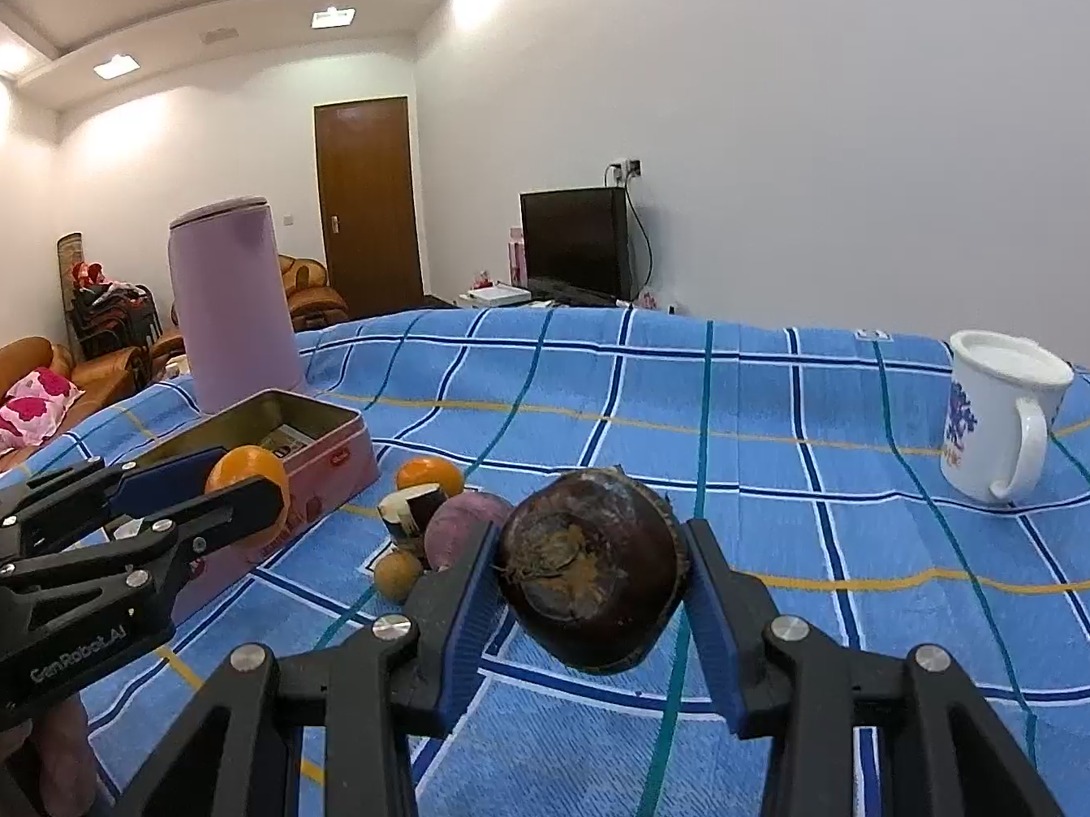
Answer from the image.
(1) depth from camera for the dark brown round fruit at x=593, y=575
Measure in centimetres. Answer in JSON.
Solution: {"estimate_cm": 9.6}
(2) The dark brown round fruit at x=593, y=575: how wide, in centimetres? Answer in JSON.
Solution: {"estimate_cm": 4.2}
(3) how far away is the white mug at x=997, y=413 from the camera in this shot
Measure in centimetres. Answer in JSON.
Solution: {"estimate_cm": 23.1}
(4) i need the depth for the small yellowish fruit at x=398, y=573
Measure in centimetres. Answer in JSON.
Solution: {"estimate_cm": 21.8}
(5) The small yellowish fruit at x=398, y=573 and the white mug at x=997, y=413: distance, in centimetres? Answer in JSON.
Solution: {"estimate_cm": 35.3}
